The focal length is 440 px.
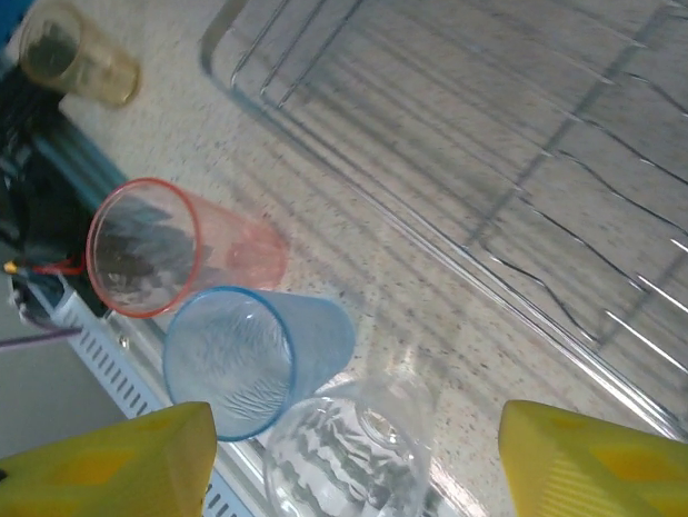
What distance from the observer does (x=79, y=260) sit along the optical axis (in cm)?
43.8

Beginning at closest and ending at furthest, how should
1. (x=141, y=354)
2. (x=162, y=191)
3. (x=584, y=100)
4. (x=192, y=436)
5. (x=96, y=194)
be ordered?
1. (x=192, y=436)
2. (x=162, y=191)
3. (x=584, y=100)
4. (x=141, y=354)
5. (x=96, y=194)

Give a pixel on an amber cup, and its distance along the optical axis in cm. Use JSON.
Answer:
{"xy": [76, 50], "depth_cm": 38.3}

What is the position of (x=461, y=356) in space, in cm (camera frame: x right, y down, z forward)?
(9.0, 7.4, 32.9)

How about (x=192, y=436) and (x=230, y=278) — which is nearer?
(x=192, y=436)

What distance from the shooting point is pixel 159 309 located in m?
0.25

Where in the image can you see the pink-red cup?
(176, 251)

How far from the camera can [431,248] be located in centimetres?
34.2

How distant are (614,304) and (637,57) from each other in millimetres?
177

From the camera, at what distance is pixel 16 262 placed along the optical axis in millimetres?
387

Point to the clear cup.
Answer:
(348, 457)

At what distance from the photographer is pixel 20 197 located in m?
0.38

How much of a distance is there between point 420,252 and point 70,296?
368 millimetres

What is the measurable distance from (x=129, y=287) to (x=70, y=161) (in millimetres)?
272

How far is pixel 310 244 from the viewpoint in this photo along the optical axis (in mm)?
375

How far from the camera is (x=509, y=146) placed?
0.33 metres

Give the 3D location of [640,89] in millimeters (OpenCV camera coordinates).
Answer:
(211, -120, 304)

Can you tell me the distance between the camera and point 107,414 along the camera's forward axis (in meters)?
0.43

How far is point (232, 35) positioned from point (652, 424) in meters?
0.47

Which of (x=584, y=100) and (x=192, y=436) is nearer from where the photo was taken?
(x=192, y=436)

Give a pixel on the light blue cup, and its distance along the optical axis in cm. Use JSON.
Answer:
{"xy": [253, 357], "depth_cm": 32.4}
